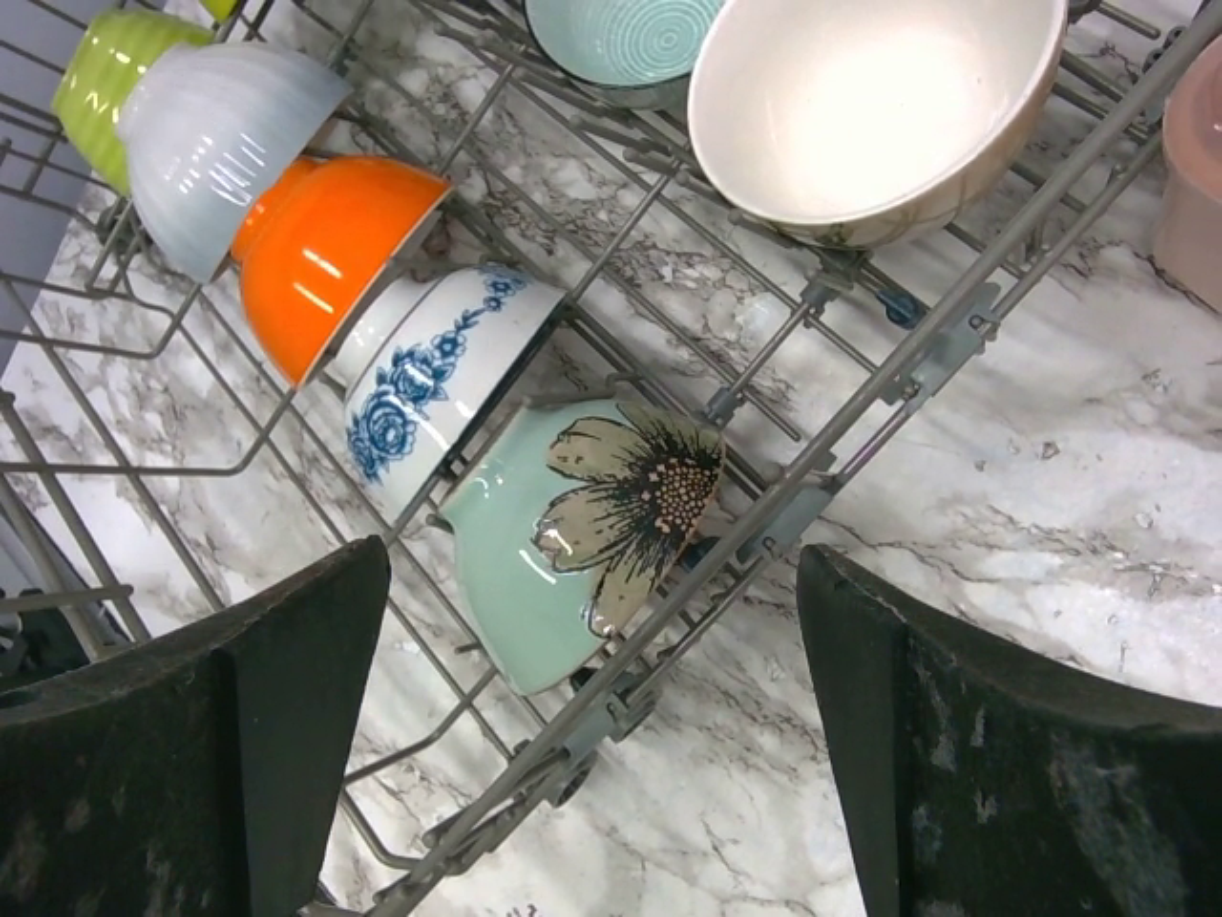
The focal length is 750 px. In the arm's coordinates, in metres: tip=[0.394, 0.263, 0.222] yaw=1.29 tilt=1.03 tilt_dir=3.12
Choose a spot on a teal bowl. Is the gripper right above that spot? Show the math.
Teal bowl: at (583, 501)
Where the gripper would land: (742, 553)
Error right in the image: about -0.036 m
Error up in the image: about 0.017 m
Image right, in the arm's axes = (cos(yaw), sin(yaw)) = (cos(1.29), sin(1.29)) = (0.277, 0.961)
Image up, in the arm's axes = (-sin(yaw), cos(yaw)) = (-0.961, 0.277)
Move = error right * image right + error up * image up = -0.036 * (0.277, 0.961) + 0.017 * (-0.961, 0.277) = (-0.026, -0.030) m
New position = tip + move = (0.394, 0.263) + (-0.026, -0.030) = (0.368, 0.233) m
Length of the move = sqrt((-0.026)^2 + (-0.030)^2) = 0.040 m
Lined up (within 0.02 m)? 0.040 >= 0.02, so no
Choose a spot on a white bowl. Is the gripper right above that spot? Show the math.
White bowl: at (850, 123)
Where the gripper would land: (742, 553)
Error right in the image: about 0.042 m
Error up in the image: about 0.162 m
Image right, in the arm's axes = (cos(yaw), sin(yaw)) = (cos(1.29), sin(1.29)) = (0.277, 0.961)
Image up, in the arm's axes = (-sin(yaw), cos(yaw)) = (-0.961, 0.277)
Move = error right * image right + error up * image up = 0.042 * (0.277, 0.961) + 0.162 * (-0.961, 0.277) = (-0.144, 0.085) m
New position = tip + move = (0.394, 0.263) + (-0.144, 0.085) = (0.250, 0.348) m
Length of the move = sqrt((-0.144)^2 + 0.085^2) = 0.167 m
Lined up (within 0.02 m)? 0.167 >= 0.02, so no
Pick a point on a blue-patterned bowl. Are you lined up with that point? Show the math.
Blue-patterned bowl: at (430, 352)
Where the gripper would land: (742, 553)
Error right in the image: about -0.096 m
Error up in the image: about 0.071 m
Image right, in the arm's axes = (cos(yaw), sin(yaw)) = (cos(1.29), sin(1.29)) = (0.277, 0.961)
Image up, in the arm's axes = (-sin(yaw), cos(yaw)) = (-0.961, 0.277)
Move = error right * image right + error up * image up = -0.096 * (0.277, 0.961) + 0.071 * (-0.961, 0.277) = (-0.095, -0.073) m
New position = tip + move = (0.394, 0.263) + (-0.095, -0.073) = (0.299, 0.190) m
Length of the move = sqrt((-0.095)^2 + (-0.073)^2) = 0.120 m
Lined up (within 0.02 m)? 0.120 >= 0.02, so no
